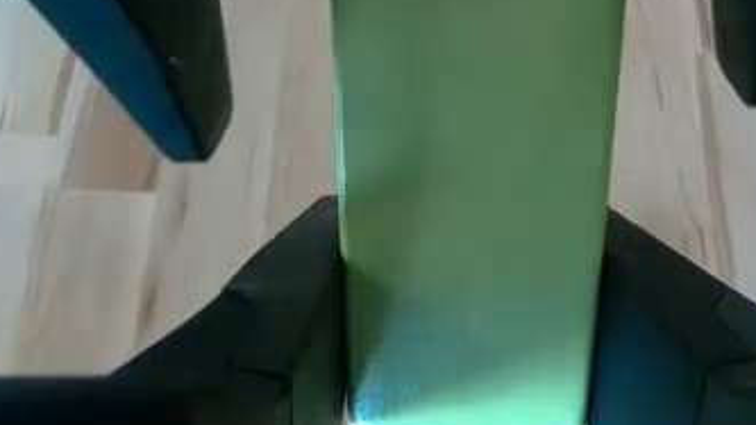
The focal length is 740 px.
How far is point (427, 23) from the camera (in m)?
0.075
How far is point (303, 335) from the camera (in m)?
0.067
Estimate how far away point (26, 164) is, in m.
0.289
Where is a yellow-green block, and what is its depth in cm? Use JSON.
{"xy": [477, 185], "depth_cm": 8.0}
